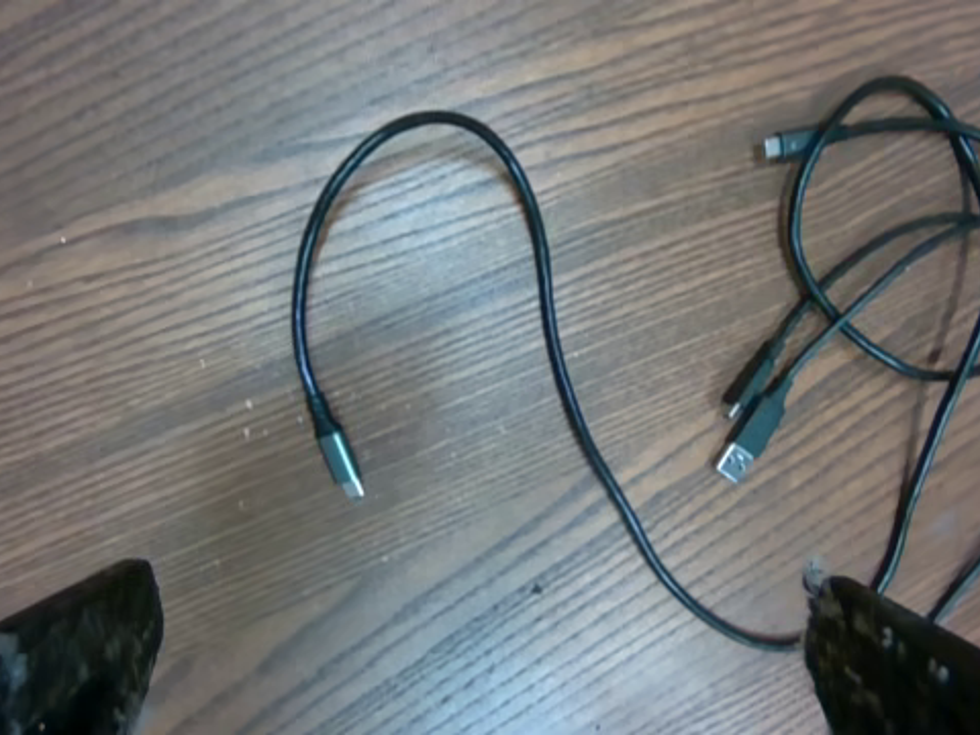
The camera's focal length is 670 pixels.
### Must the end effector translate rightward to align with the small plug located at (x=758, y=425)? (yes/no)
yes

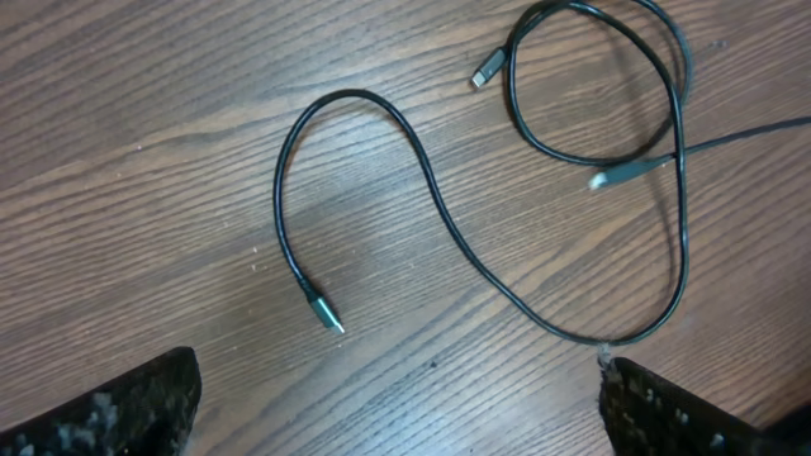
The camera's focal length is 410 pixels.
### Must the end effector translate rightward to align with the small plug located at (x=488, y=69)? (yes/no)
yes

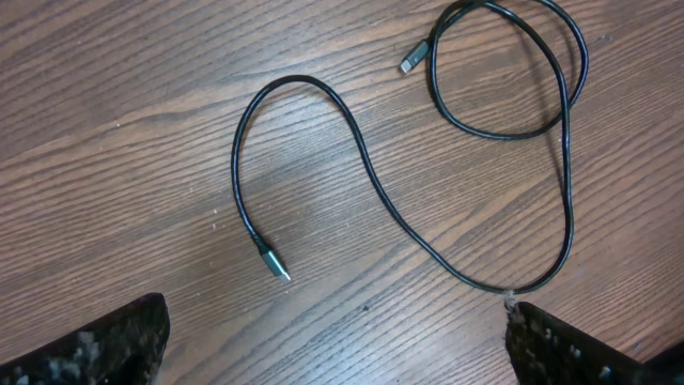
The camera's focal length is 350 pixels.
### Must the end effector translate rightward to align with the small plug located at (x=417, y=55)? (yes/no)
yes

